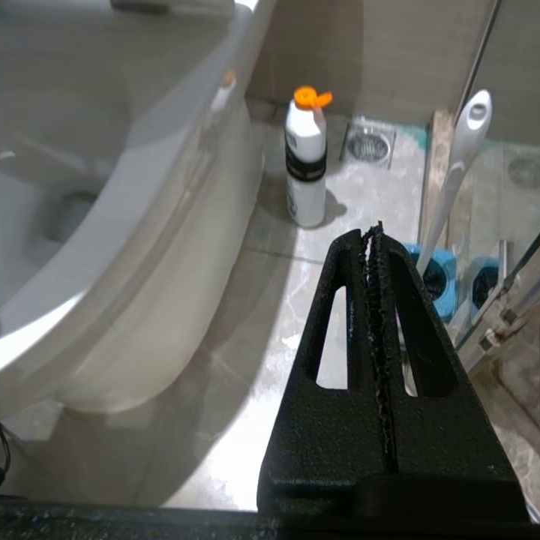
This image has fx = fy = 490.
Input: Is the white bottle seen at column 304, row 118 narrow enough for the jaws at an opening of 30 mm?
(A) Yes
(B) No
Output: B
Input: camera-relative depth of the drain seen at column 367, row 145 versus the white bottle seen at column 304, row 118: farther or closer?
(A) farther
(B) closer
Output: A
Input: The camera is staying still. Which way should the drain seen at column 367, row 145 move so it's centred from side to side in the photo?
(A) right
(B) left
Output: B
